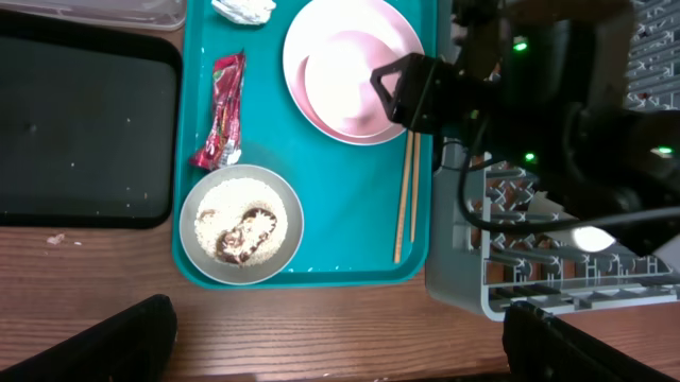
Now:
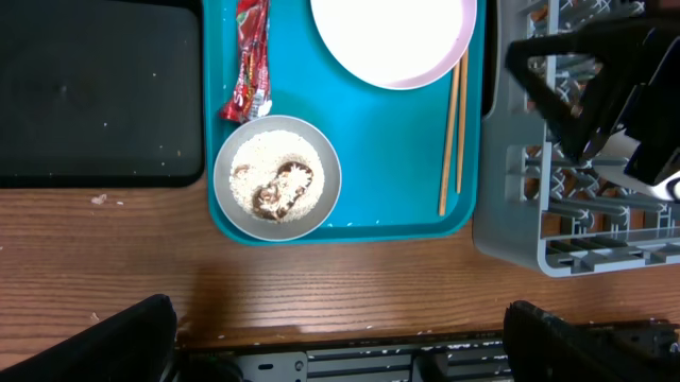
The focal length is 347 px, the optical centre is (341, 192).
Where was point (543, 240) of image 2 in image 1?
[486, 286]
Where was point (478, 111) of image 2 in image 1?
[430, 167]
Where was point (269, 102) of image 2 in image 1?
[238, 151]
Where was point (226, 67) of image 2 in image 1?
[200, 118]
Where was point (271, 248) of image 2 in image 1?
[232, 292]
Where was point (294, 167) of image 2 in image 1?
[259, 213]
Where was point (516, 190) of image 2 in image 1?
[463, 240]
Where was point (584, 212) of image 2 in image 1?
[521, 261]
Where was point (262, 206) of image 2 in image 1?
[226, 250]
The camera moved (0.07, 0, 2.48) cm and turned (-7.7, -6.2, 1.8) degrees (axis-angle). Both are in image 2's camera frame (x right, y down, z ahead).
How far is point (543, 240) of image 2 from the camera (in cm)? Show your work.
Match in image 1: (486, 286)
Lens distortion: small
With the camera's turn undone = (486, 286) rotated by (7.7, 6.2, -1.8) degrees = (530, 236)
Parallax in x = 530 - 543 = -13 px
Pixels from centre = 530 - 341 = 189 px
Depth = (focal length · move right - pixels from centre · move ahead) / parallax = (347 · 0.07 - 189 · 2.48) / (-13) = (24.29 - 468.72) / (-13) = -444.43 / (-13) = 34.2 cm
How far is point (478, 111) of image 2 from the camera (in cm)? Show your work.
Match in image 1: (430, 167)
Lens distortion: small
With the camera's turn undone = (430, 167) rotated by (7.7, 6.2, -1.8) degrees = (472, 114)
Parallax in x = 472 - 478 = -6 px, too small to triangulate
Estimated depth ≈ 40.4 cm
